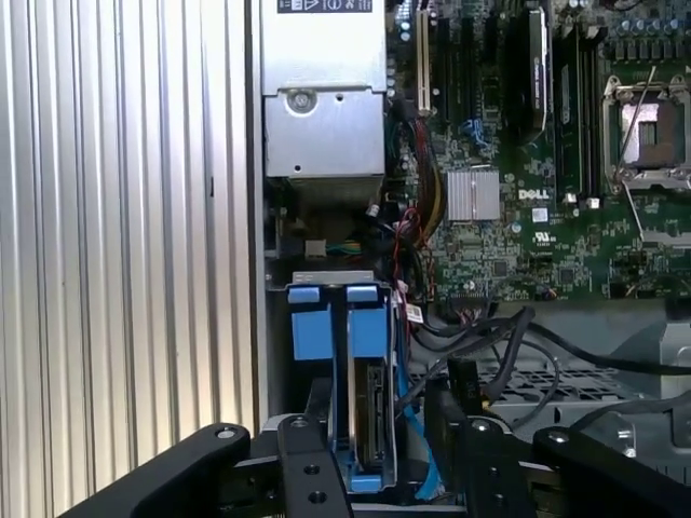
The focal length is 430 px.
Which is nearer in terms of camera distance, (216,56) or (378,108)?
(378,108)

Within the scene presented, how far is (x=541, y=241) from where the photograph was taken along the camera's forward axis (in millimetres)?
369

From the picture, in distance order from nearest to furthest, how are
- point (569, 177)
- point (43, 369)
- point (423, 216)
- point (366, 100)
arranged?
point (366, 100) < point (423, 216) < point (569, 177) < point (43, 369)

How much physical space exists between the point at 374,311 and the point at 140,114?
29.5 centimetres

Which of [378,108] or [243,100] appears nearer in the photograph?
[378,108]

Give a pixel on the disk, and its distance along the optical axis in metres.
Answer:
[373,416], 0.237 metres

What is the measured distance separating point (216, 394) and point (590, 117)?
1.314 ft

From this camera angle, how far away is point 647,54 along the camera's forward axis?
36.5 centimetres

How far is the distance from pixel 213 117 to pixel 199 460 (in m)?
0.351

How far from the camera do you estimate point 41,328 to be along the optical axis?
37.7 cm

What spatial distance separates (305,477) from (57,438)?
391 millimetres

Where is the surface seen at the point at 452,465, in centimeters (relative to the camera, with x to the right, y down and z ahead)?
(2.8, 5.3, 11.1)

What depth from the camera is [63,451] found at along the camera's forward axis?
37.1 centimetres

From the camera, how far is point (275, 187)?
0.241 m

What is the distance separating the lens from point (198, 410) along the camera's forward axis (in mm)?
375

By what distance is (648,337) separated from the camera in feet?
0.997

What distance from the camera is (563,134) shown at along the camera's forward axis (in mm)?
358

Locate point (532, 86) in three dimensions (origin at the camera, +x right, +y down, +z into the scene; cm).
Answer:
(13.3, -12.6, 30.1)
